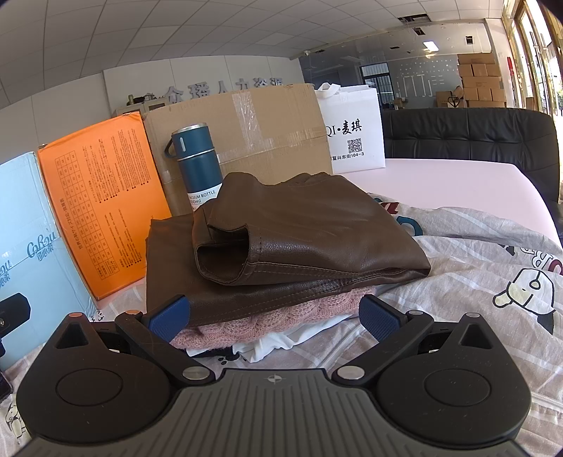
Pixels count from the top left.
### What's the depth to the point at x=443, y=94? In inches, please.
190.5 in

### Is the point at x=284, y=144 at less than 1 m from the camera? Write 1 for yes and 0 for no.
1

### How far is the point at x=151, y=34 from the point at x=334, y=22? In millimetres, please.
2928 mm

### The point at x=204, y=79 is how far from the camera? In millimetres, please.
3997 mm

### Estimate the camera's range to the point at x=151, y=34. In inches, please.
94.8 in

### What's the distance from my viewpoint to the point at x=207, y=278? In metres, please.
0.180 m

